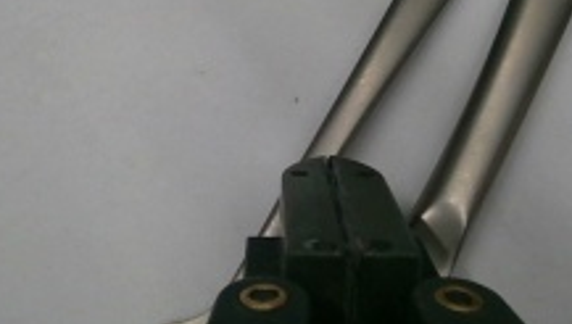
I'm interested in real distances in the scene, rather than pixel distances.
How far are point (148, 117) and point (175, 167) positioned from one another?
0.013m

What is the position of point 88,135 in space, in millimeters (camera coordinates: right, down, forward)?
(-42, -6, 120)

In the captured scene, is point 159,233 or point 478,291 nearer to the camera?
point 478,291

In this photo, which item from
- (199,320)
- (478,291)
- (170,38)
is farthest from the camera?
(170,38)

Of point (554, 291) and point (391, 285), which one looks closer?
point (391, 285)

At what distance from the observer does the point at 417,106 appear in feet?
0.392

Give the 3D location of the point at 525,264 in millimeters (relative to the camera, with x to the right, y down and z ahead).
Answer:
(45, 19, 108)

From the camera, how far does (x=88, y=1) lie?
5.18 inches

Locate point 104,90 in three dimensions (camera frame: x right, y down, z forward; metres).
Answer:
(-0.040, -0.016, 0.124)

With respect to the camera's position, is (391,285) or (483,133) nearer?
(391,285)

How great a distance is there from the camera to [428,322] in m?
0.065

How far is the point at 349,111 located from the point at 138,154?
45 millimetres

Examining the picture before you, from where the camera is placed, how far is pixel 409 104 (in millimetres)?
120

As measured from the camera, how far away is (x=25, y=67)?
12.6cm

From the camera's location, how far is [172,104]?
122 mm

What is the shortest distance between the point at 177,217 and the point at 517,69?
0.075 metres

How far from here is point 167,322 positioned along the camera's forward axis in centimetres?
10.7

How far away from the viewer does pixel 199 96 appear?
0.122 m

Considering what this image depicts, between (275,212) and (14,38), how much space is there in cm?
7.3

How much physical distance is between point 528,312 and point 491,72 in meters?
0.048

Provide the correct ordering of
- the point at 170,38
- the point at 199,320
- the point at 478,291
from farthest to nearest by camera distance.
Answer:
1. the point at 170,38
2. the point at 199,320
3. the point at 478,291

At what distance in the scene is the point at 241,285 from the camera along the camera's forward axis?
0.228 ft

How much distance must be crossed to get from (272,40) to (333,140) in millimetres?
27
